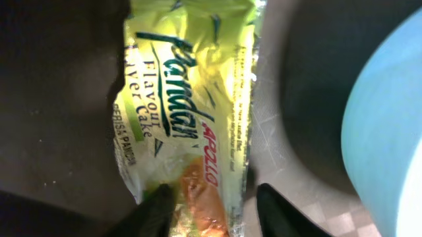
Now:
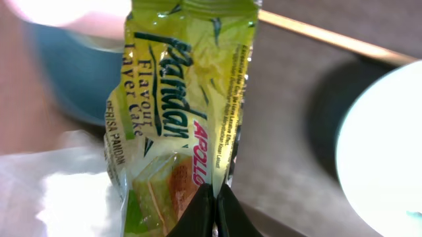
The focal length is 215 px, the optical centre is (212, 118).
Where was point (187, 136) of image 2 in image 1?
moved
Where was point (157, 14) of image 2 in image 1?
moved
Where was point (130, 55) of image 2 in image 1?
moved
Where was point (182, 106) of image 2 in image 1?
moved
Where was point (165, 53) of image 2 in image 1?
moved
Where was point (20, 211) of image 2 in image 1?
out of view
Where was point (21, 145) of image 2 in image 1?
out of view
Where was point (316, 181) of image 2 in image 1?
[294, 188]
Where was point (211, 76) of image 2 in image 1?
moved
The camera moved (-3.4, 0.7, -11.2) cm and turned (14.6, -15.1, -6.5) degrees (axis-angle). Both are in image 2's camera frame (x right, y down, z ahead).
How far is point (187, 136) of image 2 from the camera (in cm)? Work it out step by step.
In image 1: it moved, so can't triangulate
Depth ≈ 8.6 cm
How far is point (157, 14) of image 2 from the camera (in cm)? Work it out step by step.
In image 1: it moved, so can't triangulate
Depth ≈ 7.5 cm
